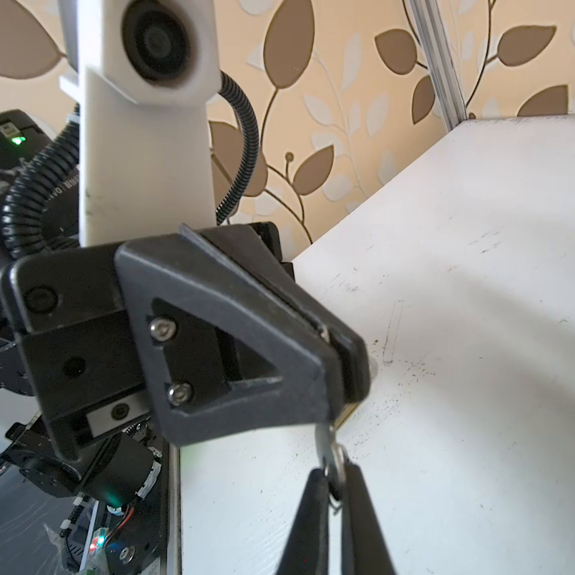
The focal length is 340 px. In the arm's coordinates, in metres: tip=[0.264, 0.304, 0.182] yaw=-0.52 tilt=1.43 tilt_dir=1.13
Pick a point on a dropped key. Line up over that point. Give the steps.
Dropped key: pixel (326, 443)
Spot straight below the gripper: (330, 485)
Error right in the picture: about 0.004 m
Error up in the picture: about 0.005 m
Picture right, in the arm's axes = (cos(yaw), sin(yaw)) = (cos(-0.52), sin(-0.52)) = (0.868, -0.497)
Picture up, in the arm's axes = (-sin(yaw), cos(yaw)) = (0.497, 0.868)
Move = error right * picture right + error up * picture up = 0.004 * (0.868, -0.497) + 0.005 * (0.497, 0.868) = (0.006, 0.002) m
New position = tip + move = (0.264, 0.304) + (0.006, 0.002) = (0.270, 0.306) m
Distance to move = sqrt(0.006^2 + 0.002^2) = 0.006 m
Lined up before moving (within 0.02 m)? 0.006 < 0.02, so yes
